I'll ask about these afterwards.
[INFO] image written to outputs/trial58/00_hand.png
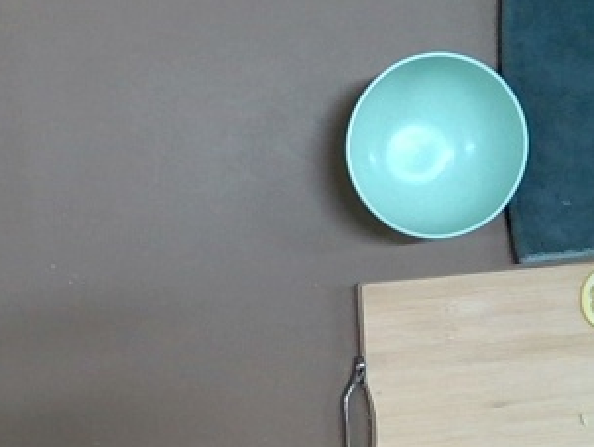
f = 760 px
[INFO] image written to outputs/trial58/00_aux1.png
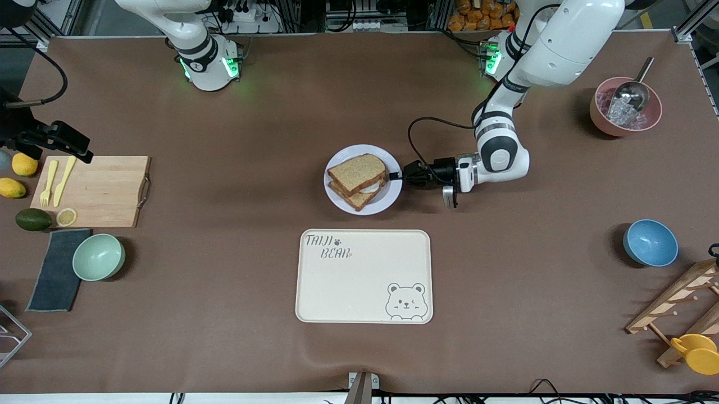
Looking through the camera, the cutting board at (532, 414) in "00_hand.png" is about sixty-three centimetres away.
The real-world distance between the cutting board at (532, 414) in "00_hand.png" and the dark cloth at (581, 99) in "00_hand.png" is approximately twenty-five centimetres.
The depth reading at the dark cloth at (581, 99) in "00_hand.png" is sixty-four centimetres.
